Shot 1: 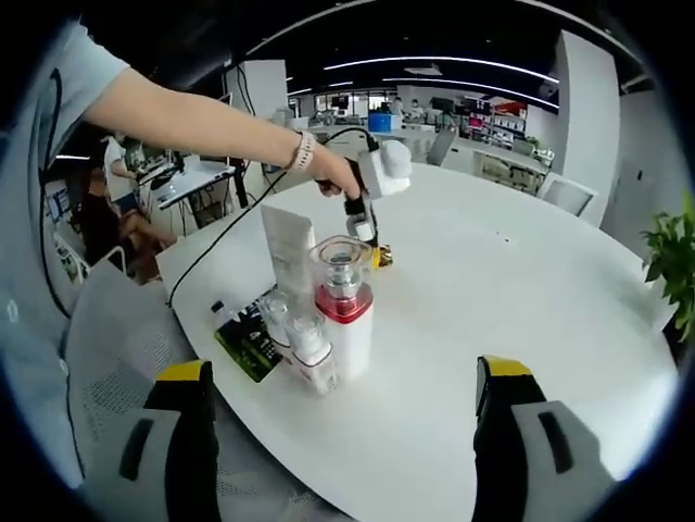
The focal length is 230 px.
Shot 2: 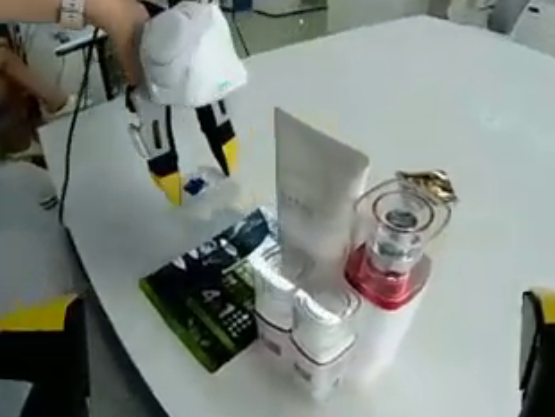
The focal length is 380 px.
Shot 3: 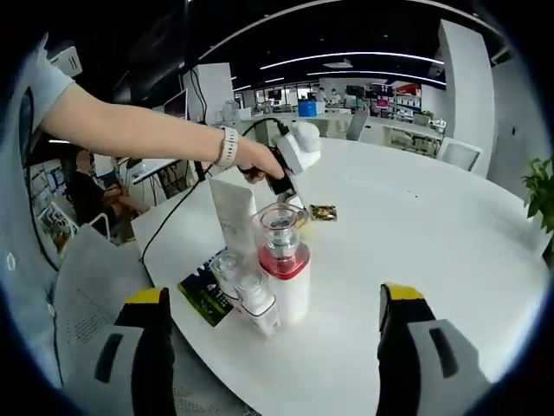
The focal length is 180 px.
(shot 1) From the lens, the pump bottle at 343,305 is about 16 centimeters away.
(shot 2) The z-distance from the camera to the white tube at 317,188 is 18 centimeters.
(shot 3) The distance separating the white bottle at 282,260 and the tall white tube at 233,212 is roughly 6 centimeters.
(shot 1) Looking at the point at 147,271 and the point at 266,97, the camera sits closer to the point at 147,271.
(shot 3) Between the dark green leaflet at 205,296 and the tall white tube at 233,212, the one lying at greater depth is the dark green leaflet.
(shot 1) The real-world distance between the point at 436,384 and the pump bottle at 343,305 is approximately 16 centimeters.
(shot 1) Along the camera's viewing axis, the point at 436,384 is 22 centimeters out.
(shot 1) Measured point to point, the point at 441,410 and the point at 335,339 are 15 centimeters apart.
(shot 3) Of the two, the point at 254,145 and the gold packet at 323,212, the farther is the gold packet at 323,212.
